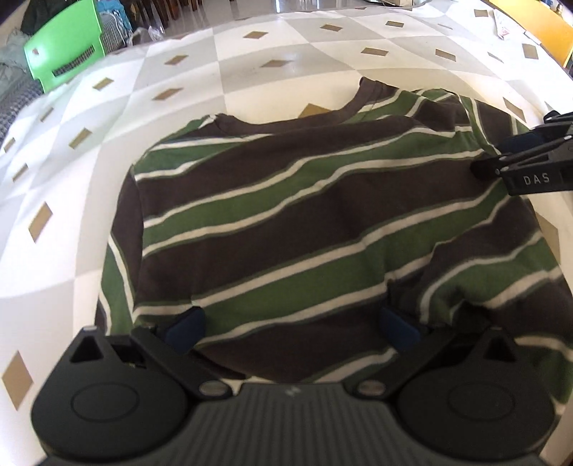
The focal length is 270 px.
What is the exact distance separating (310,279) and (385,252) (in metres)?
0.04

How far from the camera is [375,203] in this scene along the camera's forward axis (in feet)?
0.49

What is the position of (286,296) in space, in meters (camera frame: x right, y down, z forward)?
(-0.003, 0.025, 0.136)

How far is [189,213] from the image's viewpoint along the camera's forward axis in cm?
16.0

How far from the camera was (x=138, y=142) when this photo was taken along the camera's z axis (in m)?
0.25

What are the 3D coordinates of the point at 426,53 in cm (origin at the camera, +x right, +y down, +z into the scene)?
(24.8, -35.7, 34.9)

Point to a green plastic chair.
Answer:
[66, 47]

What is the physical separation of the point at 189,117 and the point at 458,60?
484mm

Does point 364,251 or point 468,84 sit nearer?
point 364,251

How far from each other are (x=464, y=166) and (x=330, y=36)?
16.92 inches

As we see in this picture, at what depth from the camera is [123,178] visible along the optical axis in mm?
225

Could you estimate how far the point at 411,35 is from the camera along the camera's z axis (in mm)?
394

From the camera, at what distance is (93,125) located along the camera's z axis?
0.32 m

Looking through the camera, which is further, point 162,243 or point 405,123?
point 405,123

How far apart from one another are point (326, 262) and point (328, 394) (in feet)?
0.29

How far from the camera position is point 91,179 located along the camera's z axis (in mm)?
231

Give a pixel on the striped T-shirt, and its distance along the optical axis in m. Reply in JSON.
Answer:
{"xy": [304, 222], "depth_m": 0.151}

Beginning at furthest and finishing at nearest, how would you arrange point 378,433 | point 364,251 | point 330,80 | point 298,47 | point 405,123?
point 298,47, point 330,80, point 405,123, point 364,251, point 378,433

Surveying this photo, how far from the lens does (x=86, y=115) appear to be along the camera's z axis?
0.34m
